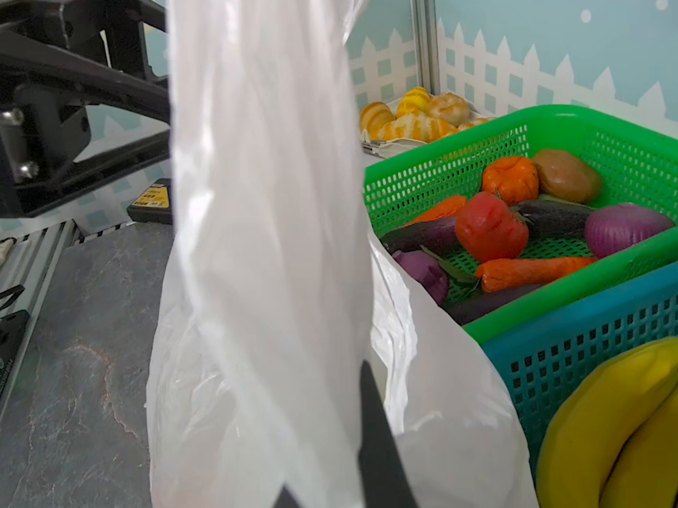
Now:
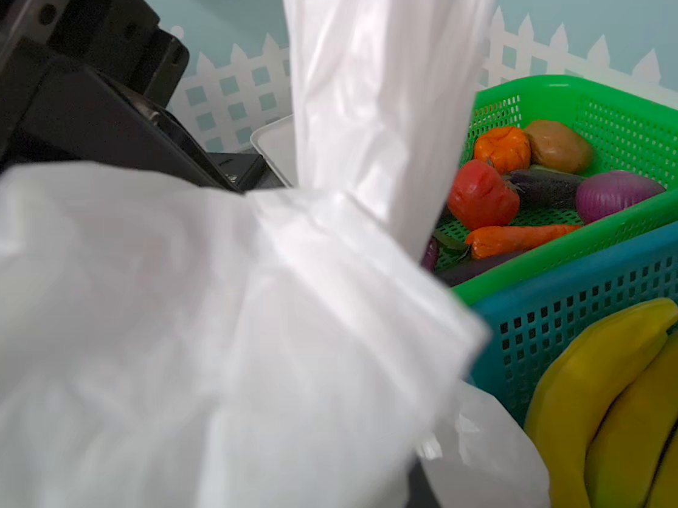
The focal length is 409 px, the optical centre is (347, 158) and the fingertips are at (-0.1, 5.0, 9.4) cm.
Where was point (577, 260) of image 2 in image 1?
[587, 298]
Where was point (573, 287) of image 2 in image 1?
[583, 325]
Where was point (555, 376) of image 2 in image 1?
[567, 415]
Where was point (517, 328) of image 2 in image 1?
[527, 367]
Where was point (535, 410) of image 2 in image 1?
[547, 450]
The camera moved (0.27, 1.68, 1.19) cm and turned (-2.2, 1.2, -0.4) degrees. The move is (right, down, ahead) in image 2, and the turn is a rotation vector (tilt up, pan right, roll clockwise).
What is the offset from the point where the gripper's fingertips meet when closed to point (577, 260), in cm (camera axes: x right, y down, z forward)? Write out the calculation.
Match in image 1: (587, 298)
Lens distortion: small, but non-square pixels can throw off triangulation
Estimated depth ≈ 29.7 cm
Right of the camera ≈ 16.8 cm
Down from the camera ≈ 6.9 cm
From the fingertips = (right, down, depth) - fingertips = (16.8, 6.9, 29.7) - (-0.1, 5.0, 9.4) = (16.9, 1.9, 20.3) cm
Is that point where the fingertips would close? no
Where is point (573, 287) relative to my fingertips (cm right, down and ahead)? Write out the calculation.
Match in image 1: (583, 325)
Lens distortion: small, but non-square pixels can throw off triangulation
Estimated depth ≈ 28.8 cm
Right of the camera ≈ 16.0 cm
Down from the camera ≈ 8.5 cm
From the fingertips = (right, down, depth) - fingertips = (16.0, 8.5, 28.8) - (-0.1, 5.0, 9.4) = (16.1, 3.5, 19.4) cm
Is that point where the fingertips would close? no
